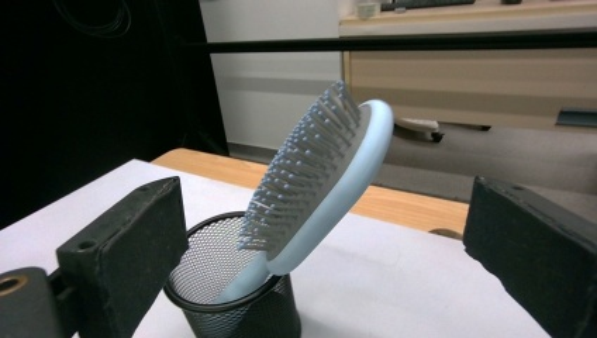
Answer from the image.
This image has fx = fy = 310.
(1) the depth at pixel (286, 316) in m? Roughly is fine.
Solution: approximately 0.2 metres
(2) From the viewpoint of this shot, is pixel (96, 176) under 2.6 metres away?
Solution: yep
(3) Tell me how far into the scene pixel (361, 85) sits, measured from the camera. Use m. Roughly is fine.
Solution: approximately 1.4 metres
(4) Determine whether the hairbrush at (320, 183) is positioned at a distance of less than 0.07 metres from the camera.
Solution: nope
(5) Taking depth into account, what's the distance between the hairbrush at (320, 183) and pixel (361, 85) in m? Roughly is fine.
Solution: approximately 1.3 metres
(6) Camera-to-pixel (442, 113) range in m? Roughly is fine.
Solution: approximately 1.3 metres
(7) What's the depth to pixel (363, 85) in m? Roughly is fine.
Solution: approximately 1.4 metres
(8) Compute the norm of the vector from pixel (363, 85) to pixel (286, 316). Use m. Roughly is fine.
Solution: approximately 1.3 metres
